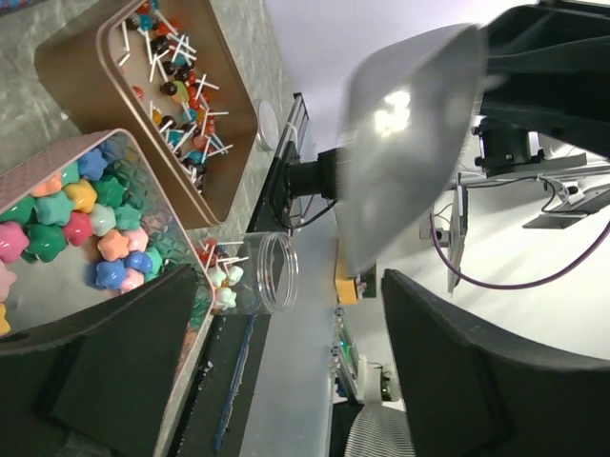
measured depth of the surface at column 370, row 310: 146.5 cm
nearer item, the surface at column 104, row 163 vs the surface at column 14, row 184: the surface at column 14, row 184
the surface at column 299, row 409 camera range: 68.5 cm
